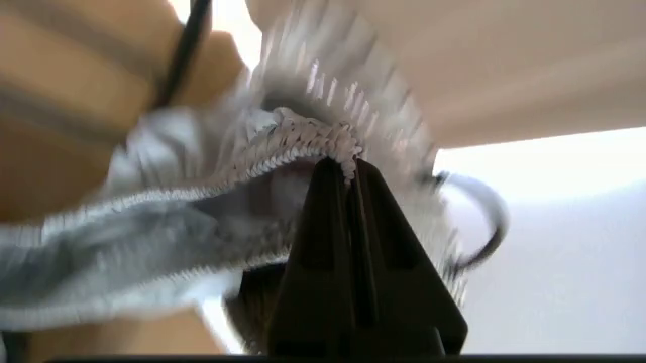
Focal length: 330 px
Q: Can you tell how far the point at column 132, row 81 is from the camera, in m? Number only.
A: 0.569
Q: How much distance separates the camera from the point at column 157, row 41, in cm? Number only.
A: 57.6
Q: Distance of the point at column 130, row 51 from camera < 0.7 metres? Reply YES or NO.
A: YES
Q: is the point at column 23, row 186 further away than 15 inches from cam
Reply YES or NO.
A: YES
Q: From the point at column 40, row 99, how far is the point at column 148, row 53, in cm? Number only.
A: 17.9
